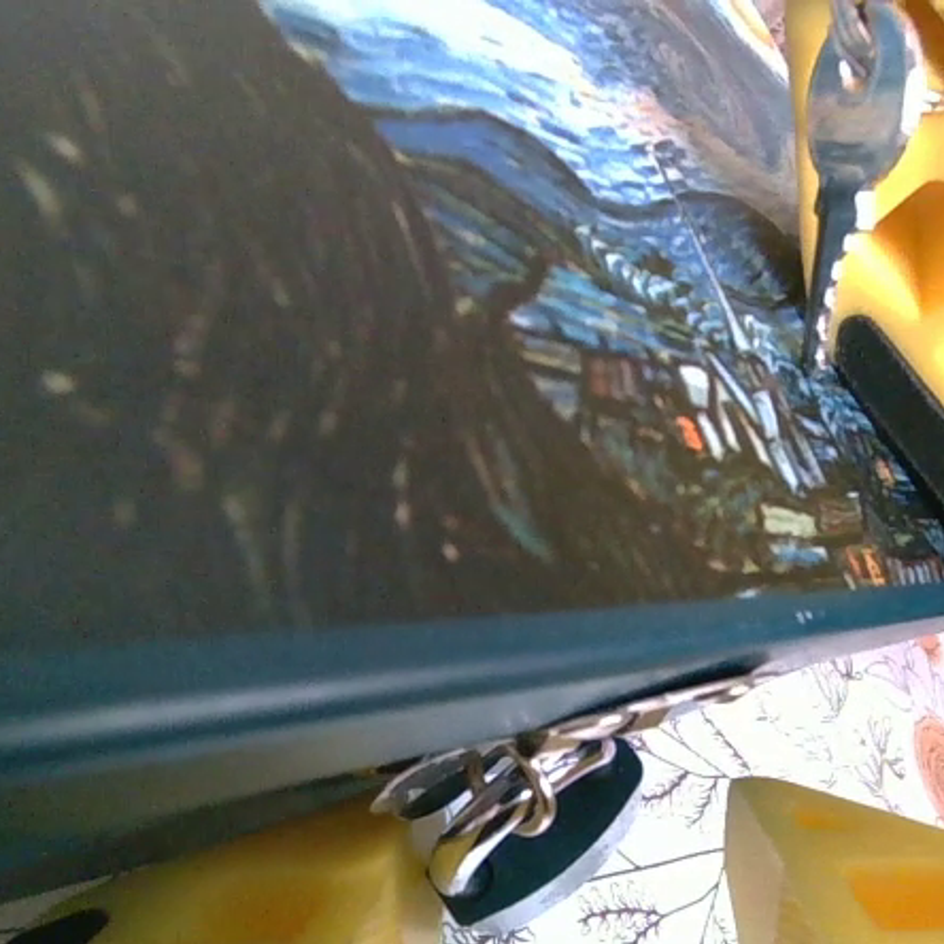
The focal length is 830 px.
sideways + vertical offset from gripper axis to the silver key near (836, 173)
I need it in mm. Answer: Right 21 mm, then up 67 mm
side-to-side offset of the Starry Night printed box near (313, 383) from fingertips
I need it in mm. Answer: Left 13 mm
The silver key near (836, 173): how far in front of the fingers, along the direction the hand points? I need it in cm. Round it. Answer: Around 1 cm
